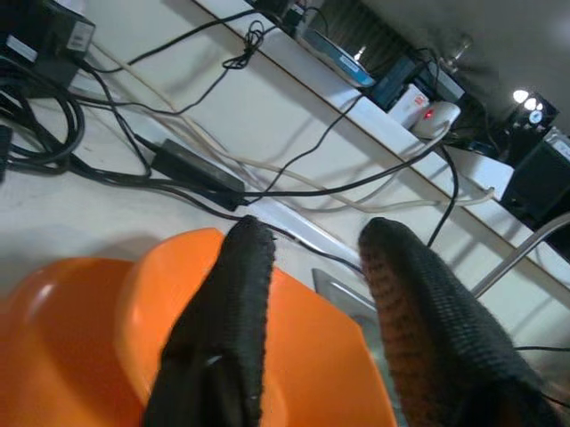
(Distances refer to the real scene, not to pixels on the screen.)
Query: What's the as-the-crow-flies distance from the spot at pixel (x=423, y=216) to the spot at pixel (x=374, y=385)? Roughly is fine.
Result: ~401 millimeters
Query: At what distance from the camera does the spot at pixel (x=126, y=134) appear? Roughly is fine.
Result: That's 483 millimeters.
Query: please estimate depth for the spot at pixel (x=157, y=46)
Roughly is fine.
Result: Approximately 496 millimeters.
Query: Give me the direct distance from the spot at pixel (x=157, y=46) to the spot at pixel (x=126, y=134). Roughly is fine.
Result: The distance is about 133 millimeters.
Query: Identify whichever of the spot at pixel (x=194, y=204) and the spot at pixel (x=423, y=216) lies farther from the camera.
Result: Farther: the spot at pixel (x=423, y=216)
